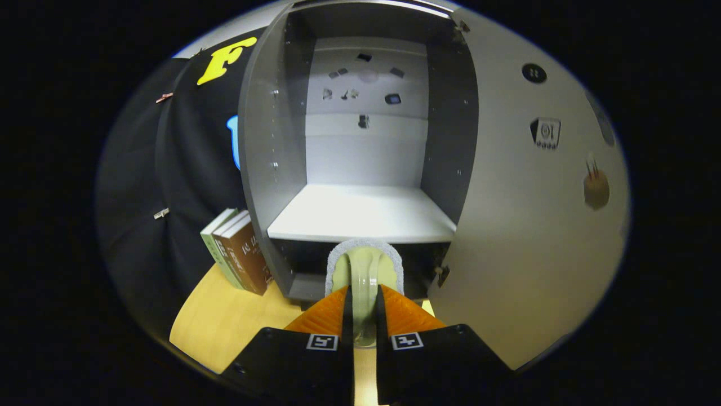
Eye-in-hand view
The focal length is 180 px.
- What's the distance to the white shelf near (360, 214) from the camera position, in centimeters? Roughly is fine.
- around 33 cm
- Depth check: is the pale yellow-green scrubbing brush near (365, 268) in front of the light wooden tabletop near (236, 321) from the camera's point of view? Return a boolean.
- true
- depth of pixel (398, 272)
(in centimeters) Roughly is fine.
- around 16 cm
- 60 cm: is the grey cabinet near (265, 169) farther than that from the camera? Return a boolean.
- false
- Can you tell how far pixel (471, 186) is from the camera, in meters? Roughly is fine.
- around 0.25 m
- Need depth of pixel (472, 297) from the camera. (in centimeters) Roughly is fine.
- around 21 cm
